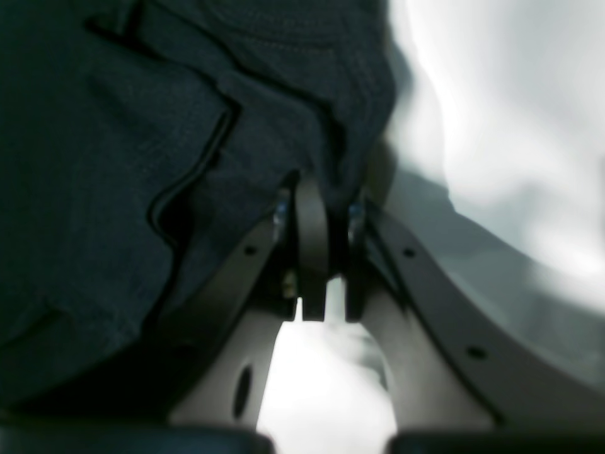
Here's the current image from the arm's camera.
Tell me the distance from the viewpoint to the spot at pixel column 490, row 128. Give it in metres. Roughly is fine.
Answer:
approx. 0.11 metres
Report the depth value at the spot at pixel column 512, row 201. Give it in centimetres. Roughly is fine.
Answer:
approx. 12 centimetres
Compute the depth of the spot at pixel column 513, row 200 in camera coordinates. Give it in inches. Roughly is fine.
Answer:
approx. 5 inches
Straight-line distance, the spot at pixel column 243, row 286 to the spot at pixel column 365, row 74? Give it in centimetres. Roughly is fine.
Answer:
approx. 9 centimetres
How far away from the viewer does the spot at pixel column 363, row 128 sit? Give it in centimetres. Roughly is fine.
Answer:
approx. 12 centimetres
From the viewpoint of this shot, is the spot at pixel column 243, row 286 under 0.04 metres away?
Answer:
no
